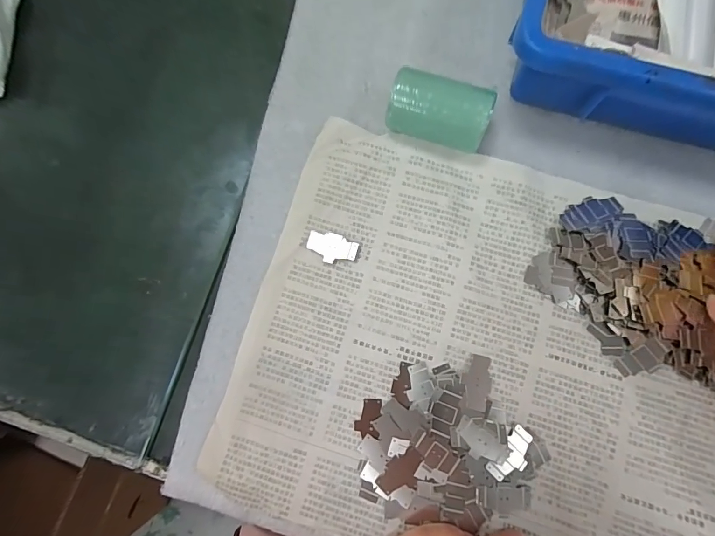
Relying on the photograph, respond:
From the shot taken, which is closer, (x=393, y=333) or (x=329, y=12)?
(x=393, y=333)

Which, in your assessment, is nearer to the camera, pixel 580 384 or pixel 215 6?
pixel 580 384

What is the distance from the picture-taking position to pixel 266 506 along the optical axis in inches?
9.11

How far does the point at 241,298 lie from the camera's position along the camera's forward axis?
0.824 ft

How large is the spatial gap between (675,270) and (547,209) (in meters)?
0.086

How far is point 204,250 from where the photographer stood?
0.851 ft

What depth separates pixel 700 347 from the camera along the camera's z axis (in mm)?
223

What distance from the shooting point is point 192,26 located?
287 millimetres

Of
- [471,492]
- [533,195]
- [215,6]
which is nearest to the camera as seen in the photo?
[471,492]

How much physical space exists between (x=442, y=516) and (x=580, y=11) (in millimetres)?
359

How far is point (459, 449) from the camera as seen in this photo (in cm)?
22.6

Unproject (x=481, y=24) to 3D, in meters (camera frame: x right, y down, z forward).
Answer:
(0.094, -0.186, 0.274)

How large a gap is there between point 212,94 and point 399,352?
0.240 m

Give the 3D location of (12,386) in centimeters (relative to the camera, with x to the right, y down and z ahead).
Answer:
(-23.3, 8.0, 24.6)

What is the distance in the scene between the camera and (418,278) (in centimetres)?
24.8

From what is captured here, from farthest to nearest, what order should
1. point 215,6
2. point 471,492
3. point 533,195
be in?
point 215,6, point 533,195, point 471,492

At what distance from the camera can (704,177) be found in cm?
25.1

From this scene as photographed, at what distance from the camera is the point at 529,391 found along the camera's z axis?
23.6cm

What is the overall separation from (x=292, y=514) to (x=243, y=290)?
146 mm

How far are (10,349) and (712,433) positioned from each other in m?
0.457

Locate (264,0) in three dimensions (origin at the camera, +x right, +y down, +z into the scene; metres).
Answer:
(-0.073, -0.211, 0.282)

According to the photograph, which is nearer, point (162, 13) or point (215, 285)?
point (215, 285)

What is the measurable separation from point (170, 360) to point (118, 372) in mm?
37
